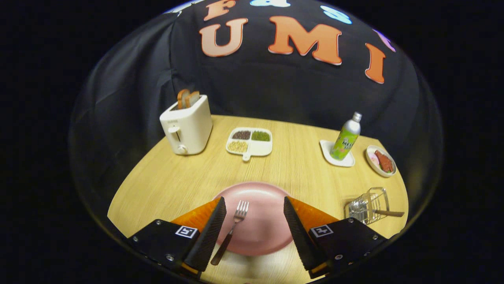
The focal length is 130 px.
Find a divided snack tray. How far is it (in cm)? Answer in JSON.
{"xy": [260, 148], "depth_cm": 44.0}
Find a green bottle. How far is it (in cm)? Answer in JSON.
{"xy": [351, 130], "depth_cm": 31.1}
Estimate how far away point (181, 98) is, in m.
0.342
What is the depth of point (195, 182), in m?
0.328
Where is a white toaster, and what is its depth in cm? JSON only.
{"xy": [186, 122], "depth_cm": 32.0}
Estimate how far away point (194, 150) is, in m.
0.402
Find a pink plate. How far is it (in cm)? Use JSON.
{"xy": [261, 233], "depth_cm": 21.6}
